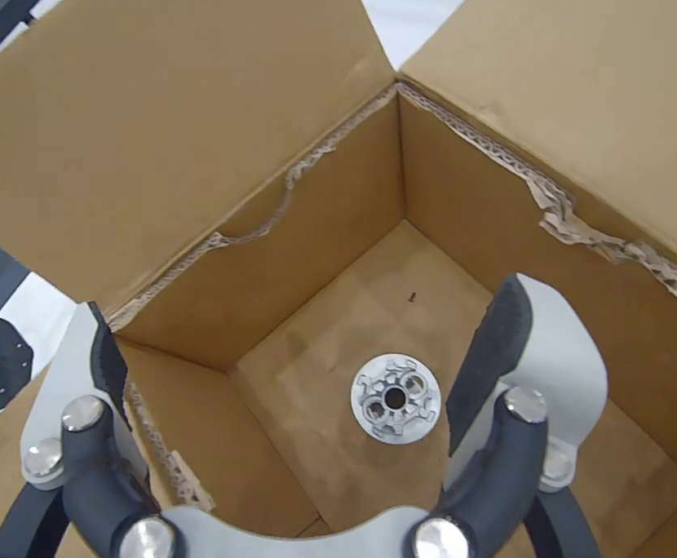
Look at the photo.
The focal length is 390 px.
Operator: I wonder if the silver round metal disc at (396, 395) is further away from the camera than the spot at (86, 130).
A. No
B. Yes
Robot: B
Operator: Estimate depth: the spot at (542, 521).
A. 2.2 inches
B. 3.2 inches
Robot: B
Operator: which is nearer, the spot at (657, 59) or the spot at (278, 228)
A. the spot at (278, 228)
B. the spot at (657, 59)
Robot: B
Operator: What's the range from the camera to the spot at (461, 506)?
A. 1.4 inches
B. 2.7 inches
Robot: B
